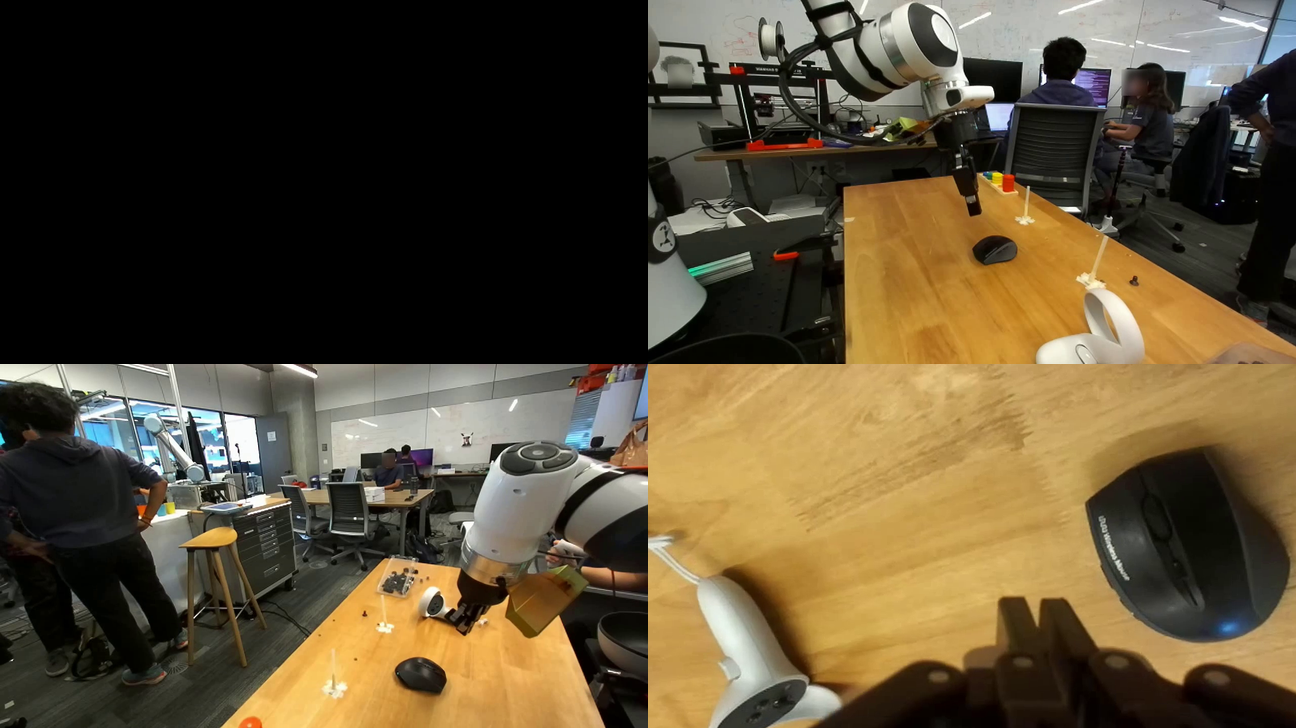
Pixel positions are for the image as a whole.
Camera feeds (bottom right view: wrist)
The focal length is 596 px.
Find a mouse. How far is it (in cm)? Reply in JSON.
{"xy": [1192, 548], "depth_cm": 24.4}
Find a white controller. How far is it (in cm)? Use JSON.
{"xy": [748, 641], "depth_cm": 35.6}
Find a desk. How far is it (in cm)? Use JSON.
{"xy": [886, 421], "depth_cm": 28.2}
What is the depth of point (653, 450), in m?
0.327
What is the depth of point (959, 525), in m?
0.306
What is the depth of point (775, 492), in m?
0.323
